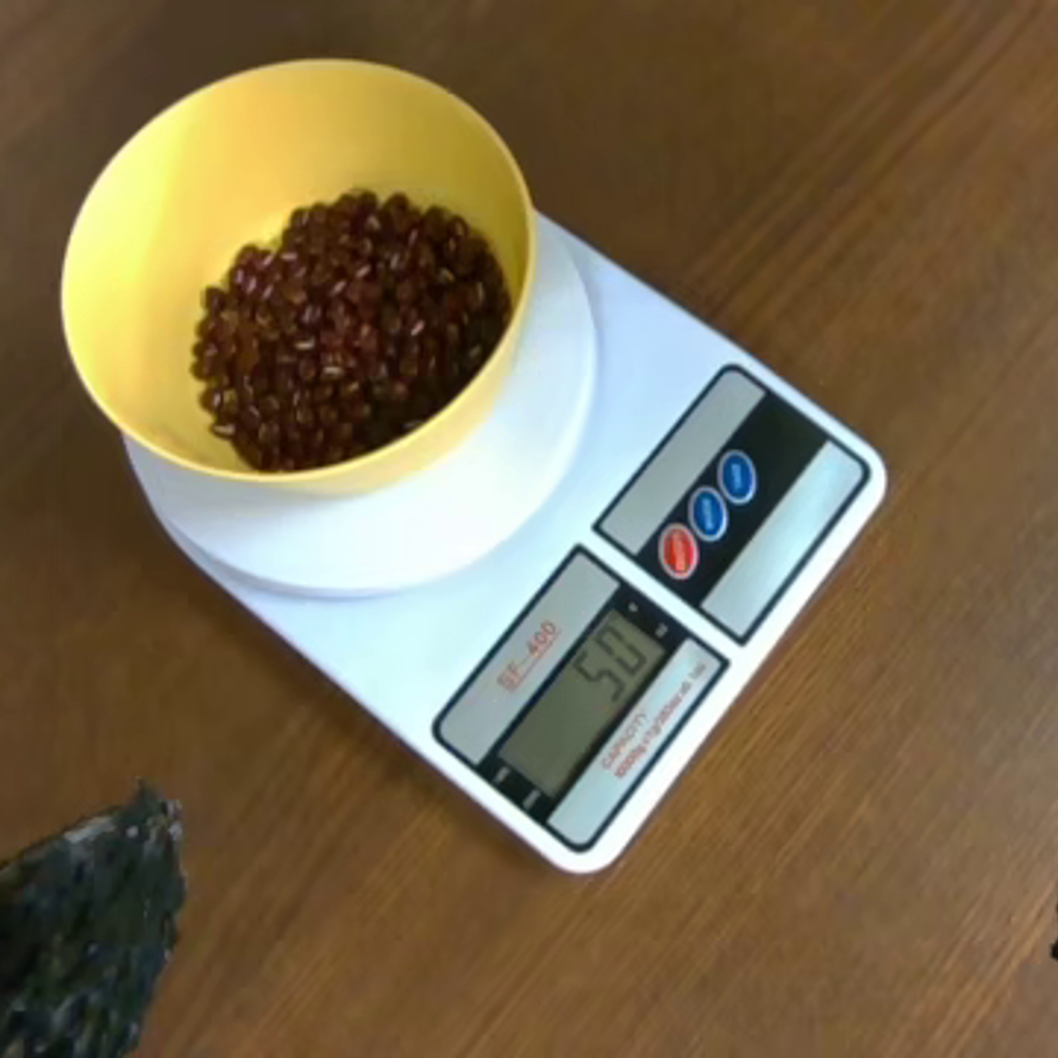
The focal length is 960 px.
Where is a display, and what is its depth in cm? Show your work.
Position in the image: (598, 680)
Edge pixels: (526, 774), (638, 631)
Size in pixels = √((638 − 526)² + (774 − 631)²) = 182 px
True size ≈ 5.1 cm
Depth = focal length × true size / size in pixels = 960 × 5.1 / 182 = 26.9 cm
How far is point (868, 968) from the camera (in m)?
0.27
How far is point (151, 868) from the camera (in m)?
0.09
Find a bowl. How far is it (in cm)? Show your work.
Position in the image: (312, 130)
Edge pixels: (75, 232), (524, 311)
Size in pixels = √((524 − 75)² + (311 − 232)²) = 456 px
True size ≈ 11.6 cm
Depth = focal length × true size / size in pixels = 960 × 11.6 / 456 = 24.4 cm
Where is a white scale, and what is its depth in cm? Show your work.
Position in the image: (548, 601)
Edge pixels: (345, 686), (651, 291)
Size in pixels = √((651 − 345)² + (686 − 291)²) = 500 px
True size ≈ 15.0 cm
Depth = focal length × true size / size in pixels = 960 × 15.0 / 500 = 28.8 cm
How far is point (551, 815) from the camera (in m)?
0.26
